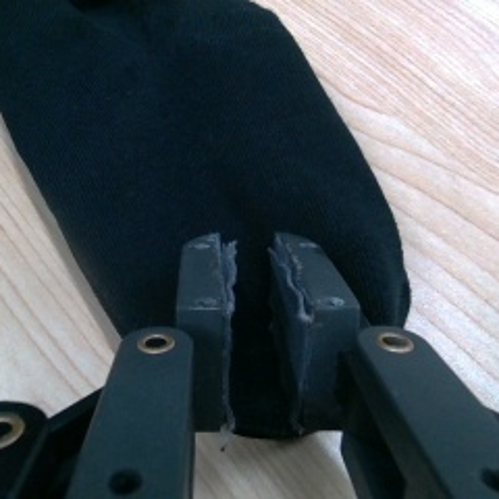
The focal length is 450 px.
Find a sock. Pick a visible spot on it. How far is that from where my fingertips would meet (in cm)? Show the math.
Where the fingertips would meet: pixel (246, 283), depth ≈ 11.2 cm
Sock: pixel (188, 134), depth ≈ 12.6 cm
Forward = object depth - fingertip depth = 12.6 - 11.2 = 1.4 cm
Right of the fingertips ≈ -1.5 cm
Down from the fingertips ≈ -4.1 cm
Straight-line distance = √(forward² + right² + down²) = √(1.4² + (-1.5)² + (-4.1)²) = 4.6 cm
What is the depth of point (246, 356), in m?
0.090
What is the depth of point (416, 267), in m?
0.115
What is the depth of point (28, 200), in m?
0.137
